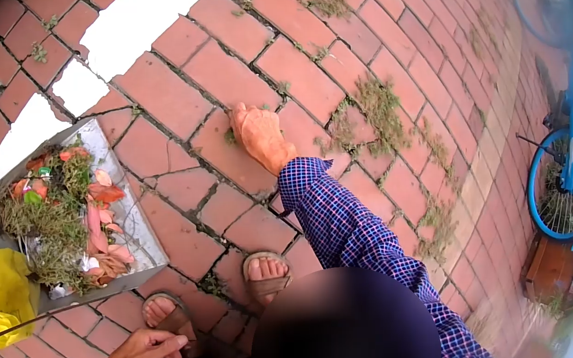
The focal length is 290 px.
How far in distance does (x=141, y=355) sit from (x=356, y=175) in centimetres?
59.9

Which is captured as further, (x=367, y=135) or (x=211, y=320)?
(x=367, y=135)

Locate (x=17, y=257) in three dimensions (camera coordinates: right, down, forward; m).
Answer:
(-0.478, 0.161, 0.330)

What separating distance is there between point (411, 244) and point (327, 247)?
492 mm

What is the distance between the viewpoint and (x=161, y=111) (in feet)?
1.734

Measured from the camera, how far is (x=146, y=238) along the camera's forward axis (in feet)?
1.705

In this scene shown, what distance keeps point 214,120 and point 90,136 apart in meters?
0.262

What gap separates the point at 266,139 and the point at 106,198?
337 mm

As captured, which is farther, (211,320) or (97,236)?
(211,320)

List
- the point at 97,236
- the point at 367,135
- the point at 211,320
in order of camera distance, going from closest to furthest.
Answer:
1. the point at 97,236
2. the point at 211,320
3. the point at 367,135

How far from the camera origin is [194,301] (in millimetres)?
579

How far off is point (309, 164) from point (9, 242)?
631 millimetres

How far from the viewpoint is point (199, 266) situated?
57.8 centimetres

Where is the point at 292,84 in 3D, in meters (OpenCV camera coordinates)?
(0.018, -0.207, 0.608)

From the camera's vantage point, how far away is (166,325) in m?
0.512

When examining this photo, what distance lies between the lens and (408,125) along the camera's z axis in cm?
73.3

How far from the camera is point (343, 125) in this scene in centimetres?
67.1

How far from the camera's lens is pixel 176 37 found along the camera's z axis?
20.36 inches

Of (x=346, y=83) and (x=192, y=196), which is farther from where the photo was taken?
(x=346, y=83)

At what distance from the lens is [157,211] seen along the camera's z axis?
1.766ft

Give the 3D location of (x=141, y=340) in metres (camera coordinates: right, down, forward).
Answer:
(-0.224, 0.277, 0.374)

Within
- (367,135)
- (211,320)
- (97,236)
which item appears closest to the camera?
(97,236)

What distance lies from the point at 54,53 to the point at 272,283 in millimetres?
711
